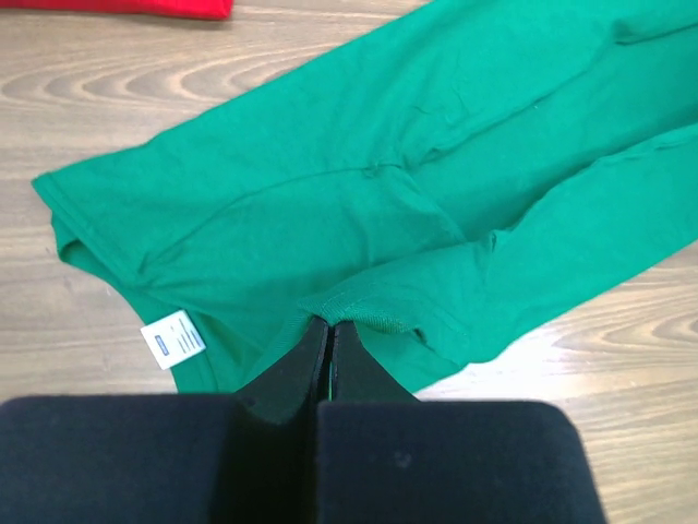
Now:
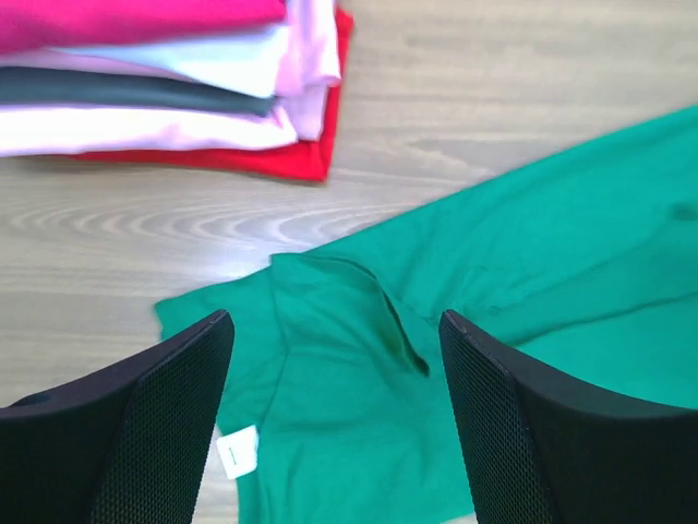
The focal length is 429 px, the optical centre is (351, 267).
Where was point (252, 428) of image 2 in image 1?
[181, 313]
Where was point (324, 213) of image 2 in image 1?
[232, 61]
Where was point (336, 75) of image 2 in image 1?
out of view
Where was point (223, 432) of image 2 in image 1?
[145, 321]
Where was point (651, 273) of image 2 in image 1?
[595, 103]
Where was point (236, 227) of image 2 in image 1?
[127, 86]
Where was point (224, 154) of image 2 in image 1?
out of view
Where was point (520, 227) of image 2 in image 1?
[456, 60]
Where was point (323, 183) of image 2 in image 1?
[227, 25]
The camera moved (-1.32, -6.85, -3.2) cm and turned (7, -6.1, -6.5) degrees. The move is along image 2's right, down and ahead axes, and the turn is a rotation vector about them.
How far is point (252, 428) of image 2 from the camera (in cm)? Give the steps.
In image 1: (181, 313)
Lens distortion: small
With the camera's turn undone = (181, 313) rotated by (-7, 6.1, 6.5) degrees = (222, 347)
Disparity in y = 347 - 428 = -81 px
Pixels from centre = 347 - 267 = 80 px
Depth = (focal length * move down - pixels from centre * move ahead) / disparity = (429 * (-6.85) - 80 * (-3.2)) / (-81) = (-2938.65 - (-256)) / (-81) = -2682.65 / (-81) = 33.1 cm
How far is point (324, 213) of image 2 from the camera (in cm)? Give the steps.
In image 1: (232, 61)
Lens distortion: small
With the camera's turn undone = (232, 61) rotated by (-7, 6.1, 6.5) degrees = (304, 117)
Disparity in y = 117 - 213 = -96 px
Pixels from centre = 117 - 267 = -150 px
Depth = (focal length * move down - pixels from centre * move ahead) / disparity = (429 * (-6.85) - (-150) * (-3.2)) / (-96) = (-2938.65 - 480) / (-96) = -3418.65 / (-96) = 35.6 cm
